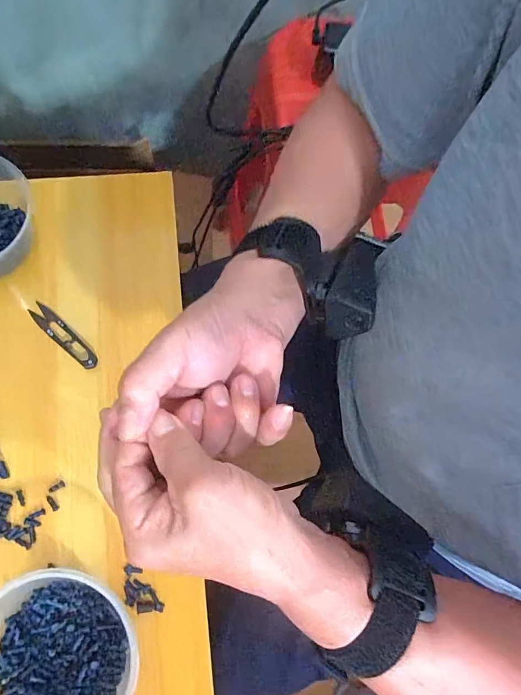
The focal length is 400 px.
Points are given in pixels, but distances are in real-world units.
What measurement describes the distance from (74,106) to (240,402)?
85.5 cm

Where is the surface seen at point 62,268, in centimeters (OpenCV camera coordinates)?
(-21.8, -8.1, 43.4)

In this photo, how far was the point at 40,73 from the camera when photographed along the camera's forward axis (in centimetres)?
79.4

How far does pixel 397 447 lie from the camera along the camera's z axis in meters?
0.302

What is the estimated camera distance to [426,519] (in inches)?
11.17

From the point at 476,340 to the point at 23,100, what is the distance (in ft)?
3.124

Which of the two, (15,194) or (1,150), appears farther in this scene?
(1,150)

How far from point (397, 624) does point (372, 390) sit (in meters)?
0.173

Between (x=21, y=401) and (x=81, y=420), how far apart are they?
0.217 ft

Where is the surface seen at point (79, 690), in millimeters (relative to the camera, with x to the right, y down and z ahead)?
(-154, 295, 276)

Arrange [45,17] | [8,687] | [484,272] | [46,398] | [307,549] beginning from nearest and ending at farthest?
[307,549], [484,272], [8,687], [46,398], [45,17]

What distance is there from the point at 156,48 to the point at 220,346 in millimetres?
806

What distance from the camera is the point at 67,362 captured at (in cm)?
41.2

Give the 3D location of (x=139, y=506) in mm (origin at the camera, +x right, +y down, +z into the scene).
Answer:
(-61, 82, 184)

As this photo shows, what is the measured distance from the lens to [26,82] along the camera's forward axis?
801mm

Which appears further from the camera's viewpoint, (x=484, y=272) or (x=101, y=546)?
(x=101, y=546)

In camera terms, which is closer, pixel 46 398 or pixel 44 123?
pixel 46 398

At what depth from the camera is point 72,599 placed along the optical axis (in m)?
0.309

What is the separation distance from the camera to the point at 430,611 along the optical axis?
193 mm

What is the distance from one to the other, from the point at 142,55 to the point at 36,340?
0.650 m

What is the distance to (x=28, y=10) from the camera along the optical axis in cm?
67.3

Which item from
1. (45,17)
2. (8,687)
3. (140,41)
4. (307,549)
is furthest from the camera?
(140,41)

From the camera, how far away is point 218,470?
0.186 metres
